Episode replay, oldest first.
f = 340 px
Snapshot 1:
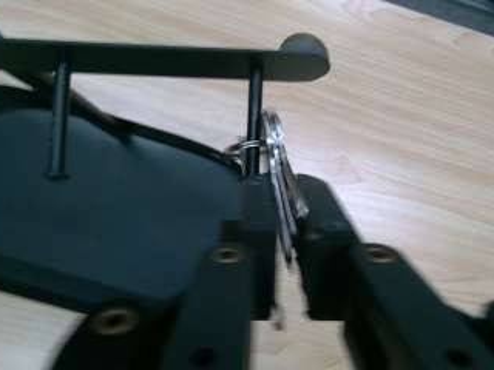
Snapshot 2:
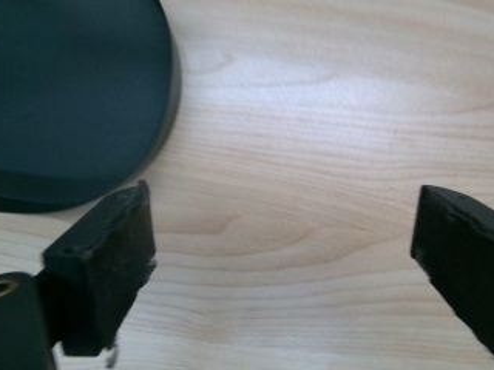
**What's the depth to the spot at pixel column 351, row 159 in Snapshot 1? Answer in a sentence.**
The spot at pixel column 351, row 159 in Snapshot 1 has a depth from the camera of 12.3 inches.

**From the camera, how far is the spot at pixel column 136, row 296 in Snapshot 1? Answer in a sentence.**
The camera is separated from the spot at pixel column 136, row 296 in Snapshot 1 by 11.1 inches.

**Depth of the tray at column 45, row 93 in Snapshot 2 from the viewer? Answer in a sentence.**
The scene depth at the tray at column 45, row 93 in Snapshot 2 is 7.7 inches.

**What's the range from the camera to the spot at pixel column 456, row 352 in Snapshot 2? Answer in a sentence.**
From where the picture was taken, the spot at pixel column 456, row 352 in Snapshot 2 is about 8.9 inches away.

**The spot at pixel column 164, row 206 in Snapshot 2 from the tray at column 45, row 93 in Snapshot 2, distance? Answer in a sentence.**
The direct distance between the spot at pixel column 164, row 206 in Snapshot 2 and the tray at column 45, row 93 in Snapshot 2 works out to 3.7 inches.

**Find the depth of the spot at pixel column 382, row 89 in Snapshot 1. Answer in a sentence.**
The distance from the camera to the spot at pixel column 382, row 89 in Snapshot 1 is 12.7 inches.

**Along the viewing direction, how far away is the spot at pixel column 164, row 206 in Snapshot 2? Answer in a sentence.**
The z-distance from the camera to the spot at pixel column 164, row 206 in Snapshot 2 is 8.2 inches.

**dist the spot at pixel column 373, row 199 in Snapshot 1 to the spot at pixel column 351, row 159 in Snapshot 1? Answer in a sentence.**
From the spot at pixel column 373, row 199 in Snapshot 1 to the spot at pixel column 351, row 159 in Snapshot 1 it is 1.7 inches.

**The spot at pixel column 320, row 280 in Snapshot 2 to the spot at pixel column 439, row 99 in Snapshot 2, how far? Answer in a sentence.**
The real-world distance between the spot at pixel column 320, row 280 in Snapshot 2 and the spot at pixel column 439, row 99 in Snapshot 2 is approximately 5.4 inches.

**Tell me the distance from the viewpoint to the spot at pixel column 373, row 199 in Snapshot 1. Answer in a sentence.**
The distance between the lens and the spot at pixel column 373, row 199 in Snapshot 1 is 12.2 inches.

